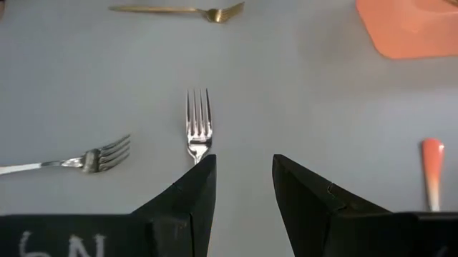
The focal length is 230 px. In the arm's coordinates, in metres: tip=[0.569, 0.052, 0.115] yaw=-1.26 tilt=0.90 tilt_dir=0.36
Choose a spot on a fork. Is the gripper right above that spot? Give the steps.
Fork: pixel (199, 124)
Where the gripper would land: (247, 208)
Offset right in the image ≈ -0.044 m
Offset up in the image ≈ 0.078 m
Image right, in the arm's axes = (cos(yaw), sin(yaw)) = (cos(-1.26), sin(-1.26)) = (0.306, -0.952)
Image up, in the arm's axes = (-sin(yaw), cos(yaw)) = (0.952, 0.306)
Move = offset right · image right + offset up · image up = -0.044 · (0.306, -0.952) + 0.078 · (0.952, 0.306) = (0.061, 0.066) m
Target = tip + move = (0.569, 0.052) + (0.061, 0.066) = (0.630, 0.118) m
Length of the move = √(0.061² + 0.066²) = 0.090 m
Lined up (within 0.02 m)? 0.090 ≥ 0.02, so no
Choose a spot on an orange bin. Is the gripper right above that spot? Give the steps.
Orange bin: pixel (411, 25)
Where the gripper would land: (247, 208)
Offset right in the image ≈ 0.168 m
Offset up in the image ≈ 0.163 m
Image right, in the arm's axes = (cos(yaw), sin(yaw)) = (cos(-1.26), sin(-1.26)) = (0.306, -0.952)
Image up, in the arm's axes = (-sin(yaw), cos(yaw)) = (0.952, 0.306)
Move = offset right · image right + offset up · image up = 0.168 · (0.306, -0.952) + 0.163 · (0.952, 0.306) = (0.207, -0.110) m
Target = tip + move = (0.569, 0.052) + (0.207, -0.110) = (0.776, -0.058) m
Length of the move = √(0.207² + (-0.110)²) = 0.234 m
Lined up (within 0.02 m)? 0.234 ≥ 0.02, so no
